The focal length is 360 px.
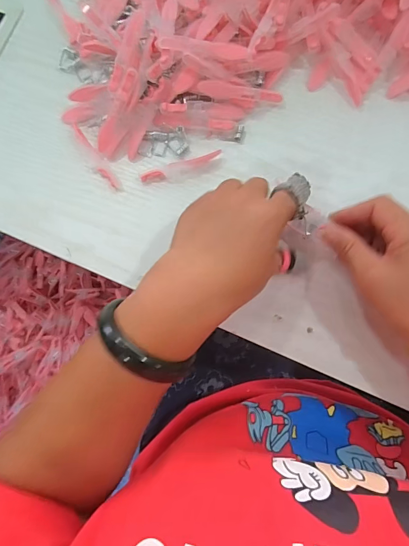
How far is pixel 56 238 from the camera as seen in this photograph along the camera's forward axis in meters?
0.34

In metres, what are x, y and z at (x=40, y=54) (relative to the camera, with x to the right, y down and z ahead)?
(-0.174, -0.233, 0.382)

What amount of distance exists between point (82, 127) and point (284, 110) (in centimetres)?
19.7

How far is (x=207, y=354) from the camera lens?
46.0cm

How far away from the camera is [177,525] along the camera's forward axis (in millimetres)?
192

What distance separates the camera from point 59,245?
338 millimetres

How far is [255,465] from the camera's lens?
0.778ft

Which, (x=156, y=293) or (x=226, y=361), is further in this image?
(x=226, y=361)

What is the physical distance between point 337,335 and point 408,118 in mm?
206

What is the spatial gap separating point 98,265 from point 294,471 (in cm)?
22.9

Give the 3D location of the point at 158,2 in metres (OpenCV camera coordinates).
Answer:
(-0.044, -0.260, 0.344)

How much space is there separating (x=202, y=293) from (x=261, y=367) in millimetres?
275

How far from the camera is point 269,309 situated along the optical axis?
309 mm

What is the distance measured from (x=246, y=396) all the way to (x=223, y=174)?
0.767 ft

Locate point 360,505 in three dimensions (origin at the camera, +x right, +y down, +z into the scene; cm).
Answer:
(8.7, 13.0, 20.0)

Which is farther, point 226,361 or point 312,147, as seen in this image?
point 226,361

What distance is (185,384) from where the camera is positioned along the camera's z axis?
456 millimetres

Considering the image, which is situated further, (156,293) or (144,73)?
(144,73)

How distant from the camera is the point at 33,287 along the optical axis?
79.1cm

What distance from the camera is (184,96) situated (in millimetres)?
343

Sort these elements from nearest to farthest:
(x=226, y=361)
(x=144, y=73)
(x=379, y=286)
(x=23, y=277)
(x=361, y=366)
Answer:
(x=379, y=286) → (x=361, y=366) → (x=144, y=73) → (x=226, y=361) → (x=23, y=277)

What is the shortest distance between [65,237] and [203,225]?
162 millimetres

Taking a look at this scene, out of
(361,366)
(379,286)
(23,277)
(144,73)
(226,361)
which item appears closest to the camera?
(379,286)
